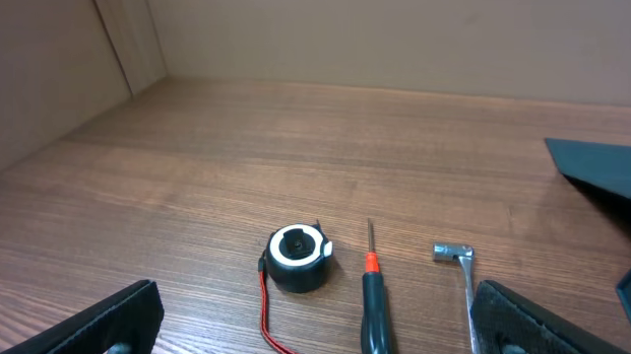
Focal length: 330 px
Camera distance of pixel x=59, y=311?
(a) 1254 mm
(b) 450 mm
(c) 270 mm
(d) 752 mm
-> c
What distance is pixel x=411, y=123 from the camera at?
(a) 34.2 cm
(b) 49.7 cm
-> b
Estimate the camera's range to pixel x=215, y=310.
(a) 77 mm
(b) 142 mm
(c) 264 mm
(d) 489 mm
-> c
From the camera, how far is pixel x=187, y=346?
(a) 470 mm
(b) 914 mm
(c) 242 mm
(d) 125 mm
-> c
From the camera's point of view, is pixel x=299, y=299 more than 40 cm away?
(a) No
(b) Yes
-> a
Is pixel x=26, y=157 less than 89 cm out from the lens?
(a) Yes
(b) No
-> a
